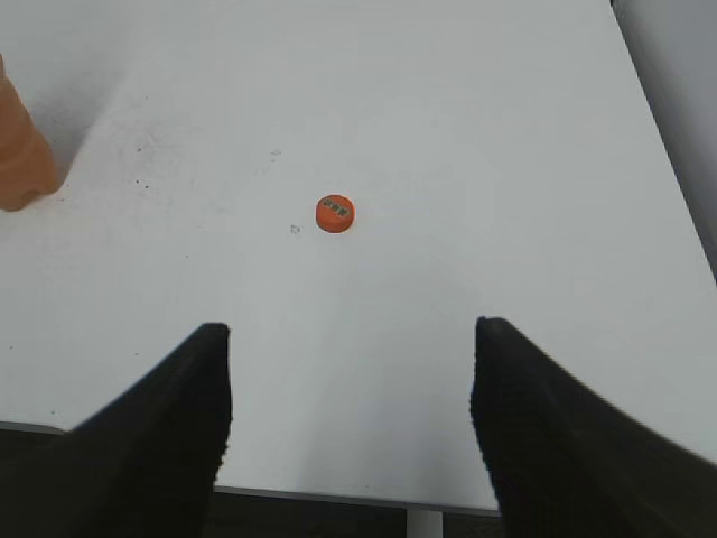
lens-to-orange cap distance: 0.407 m
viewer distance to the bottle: 0.390 m
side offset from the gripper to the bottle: 0.225 m to the left
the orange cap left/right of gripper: left
